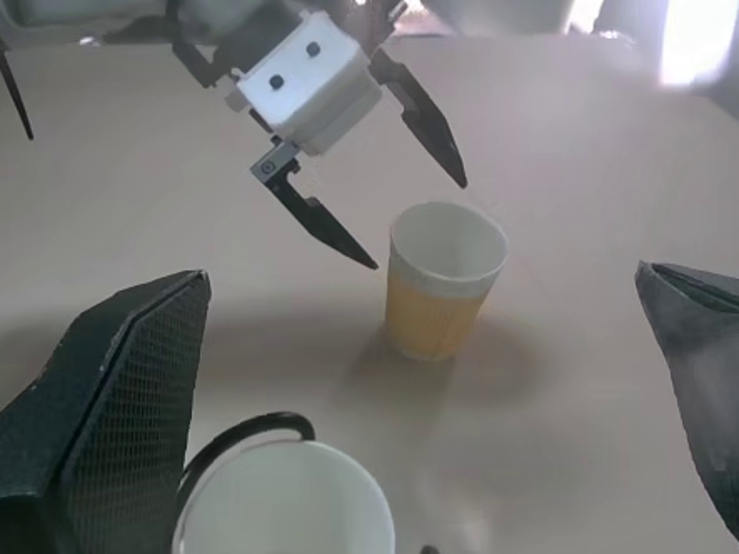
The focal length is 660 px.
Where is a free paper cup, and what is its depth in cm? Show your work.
Pixel: (449, 251)
Edges: (398, 349), (465, 208)
Size in the image = sqrt((465 - 398)^2 + (349 - 208)^2) = 156 px
Real size: about 10.2 cm
Depth = focal length * real size / size in the image = 660 * 10.2 / 156 = 43.2 cm
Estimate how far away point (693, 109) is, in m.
0.81
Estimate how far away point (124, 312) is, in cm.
7.7
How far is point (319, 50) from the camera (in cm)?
27.5
